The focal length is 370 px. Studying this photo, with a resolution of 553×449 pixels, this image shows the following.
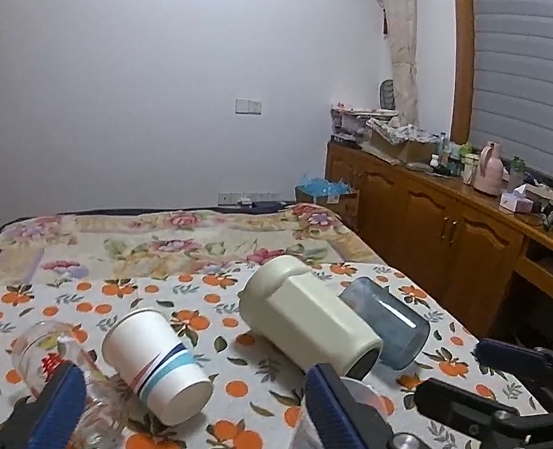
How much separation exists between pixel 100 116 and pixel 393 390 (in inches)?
82.57

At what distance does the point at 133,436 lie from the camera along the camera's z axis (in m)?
0.239

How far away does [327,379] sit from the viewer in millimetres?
105

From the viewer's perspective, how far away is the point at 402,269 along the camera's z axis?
186.7cm

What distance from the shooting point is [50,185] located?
1.909m

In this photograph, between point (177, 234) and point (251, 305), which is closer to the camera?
point (251, 305)

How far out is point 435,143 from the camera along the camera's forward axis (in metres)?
1.934

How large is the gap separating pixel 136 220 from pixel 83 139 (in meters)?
0.923

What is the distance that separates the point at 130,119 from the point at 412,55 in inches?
71.94

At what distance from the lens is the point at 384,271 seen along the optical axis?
23.74 inches

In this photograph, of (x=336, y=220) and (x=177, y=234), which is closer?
(x=177, y=234)

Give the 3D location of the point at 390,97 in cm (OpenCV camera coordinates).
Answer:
(83.6, -90.4, 243.4)

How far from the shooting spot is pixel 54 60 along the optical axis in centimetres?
167.7

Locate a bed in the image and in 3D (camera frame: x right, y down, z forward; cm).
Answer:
(174, 234), at (-36.9, 3.2, 130.5)

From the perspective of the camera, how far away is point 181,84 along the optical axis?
80.24 inches

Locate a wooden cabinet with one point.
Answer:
[451, 240]

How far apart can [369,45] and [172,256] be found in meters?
2.174

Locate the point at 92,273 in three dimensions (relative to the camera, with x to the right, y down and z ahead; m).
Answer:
(-0.522, 0.134, 0.950)

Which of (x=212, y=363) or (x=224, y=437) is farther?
(x=212, y=363)
